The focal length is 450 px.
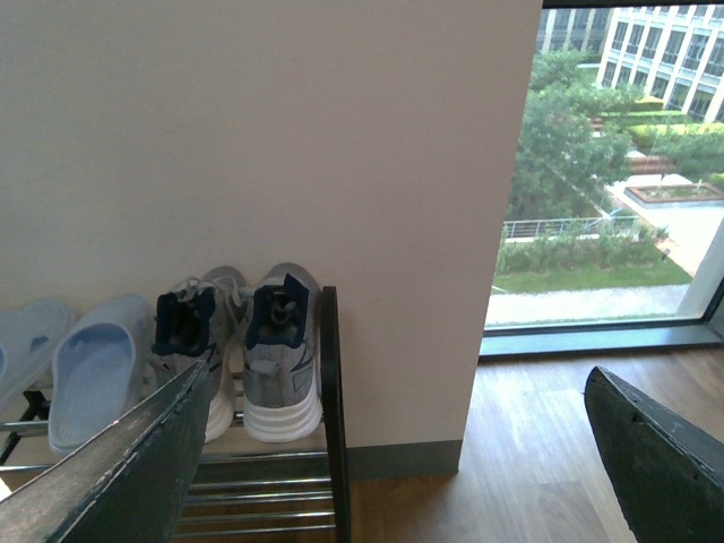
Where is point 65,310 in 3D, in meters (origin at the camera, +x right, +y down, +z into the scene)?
(-0.401, 0.046, 0.603)

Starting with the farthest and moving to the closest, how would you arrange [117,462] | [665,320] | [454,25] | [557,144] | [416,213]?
[665,320] > [557,144] > [416,213] > [454,25] > [117,462]

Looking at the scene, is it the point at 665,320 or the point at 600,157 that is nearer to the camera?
the point at 600,157

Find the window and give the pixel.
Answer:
[612, 169]

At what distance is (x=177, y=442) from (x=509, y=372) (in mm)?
1248

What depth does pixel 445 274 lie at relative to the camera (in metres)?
0.667

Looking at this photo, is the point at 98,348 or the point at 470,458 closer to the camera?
the point at 98,348

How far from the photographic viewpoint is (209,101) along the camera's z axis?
51.6cm

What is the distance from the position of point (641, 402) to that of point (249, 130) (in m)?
0.529

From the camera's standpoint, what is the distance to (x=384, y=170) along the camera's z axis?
57.6 cm

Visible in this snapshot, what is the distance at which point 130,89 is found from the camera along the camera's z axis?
0.503m

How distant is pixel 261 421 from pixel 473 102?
44.4cm

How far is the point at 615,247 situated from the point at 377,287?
0.806 metres

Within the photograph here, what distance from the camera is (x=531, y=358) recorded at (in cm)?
127.4

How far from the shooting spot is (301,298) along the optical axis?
48.2cm

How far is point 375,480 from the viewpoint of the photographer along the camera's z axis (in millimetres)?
964

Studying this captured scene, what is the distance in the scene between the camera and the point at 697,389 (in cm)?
118.8

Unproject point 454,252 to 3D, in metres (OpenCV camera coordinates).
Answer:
(0.132, -0.034, 0.648)
